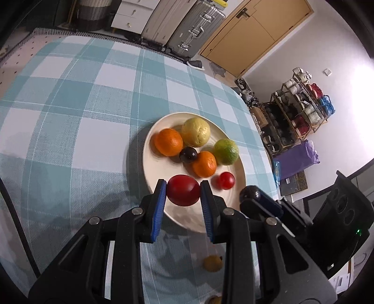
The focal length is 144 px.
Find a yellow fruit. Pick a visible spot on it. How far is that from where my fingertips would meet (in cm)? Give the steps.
Where the fingertips would meet: at (183, 184), depth ≈ 13.1 cm
Yellow fruit: at (196, 132), depth ≈ 22.3 cm
Ahead = object depth - fingertip depth = 22.3 - 13.1 = 9.2 cm
Right of the fingertips ≈ 2.0 cm
Down from the fingertips ≈ -5.8 cm
Total distance = √(ahead² + right² + down²) = √(9.2² + 2.0² + (-5.8)²) = 11.1 cm
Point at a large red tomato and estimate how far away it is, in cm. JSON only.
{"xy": [183, 193], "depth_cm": 12.1}
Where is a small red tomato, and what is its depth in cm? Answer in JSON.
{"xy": [226, 180], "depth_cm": 24.2}
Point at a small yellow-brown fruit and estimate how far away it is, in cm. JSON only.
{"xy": [212, 264], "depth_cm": 16.5}
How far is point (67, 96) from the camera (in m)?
0.17
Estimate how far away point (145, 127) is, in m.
0.23
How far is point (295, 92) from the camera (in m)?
1.34
